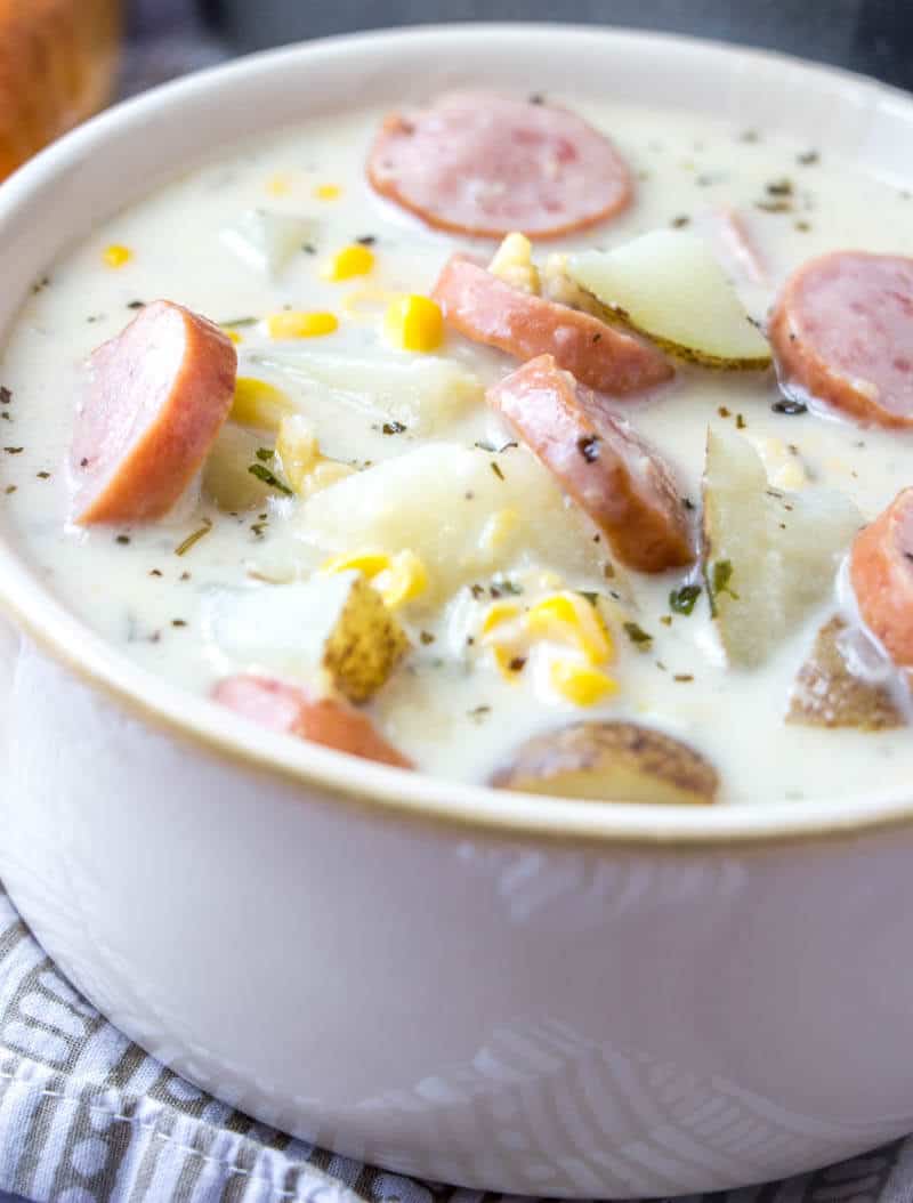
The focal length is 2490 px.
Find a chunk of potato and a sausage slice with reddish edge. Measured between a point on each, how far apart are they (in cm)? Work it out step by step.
Chunk of potato: at (457, 515), depth ≈ 26.1 cm
Sausage slice with reddish edge: at (498, 168), depth ≈ 32.7 cm
Offset across the image ≈ 4.8 cm
Depth offset = 32.7 - 26.1 = 6.6 cm
Distance = √(offset across the image² + depth offset²) = √(4.8² + 6.6²) = 8.2 cm
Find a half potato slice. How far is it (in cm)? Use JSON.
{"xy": [609, 765], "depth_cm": 23.6}
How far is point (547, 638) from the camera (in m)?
0.25
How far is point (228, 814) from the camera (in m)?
0.23
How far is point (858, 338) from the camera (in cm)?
29.7
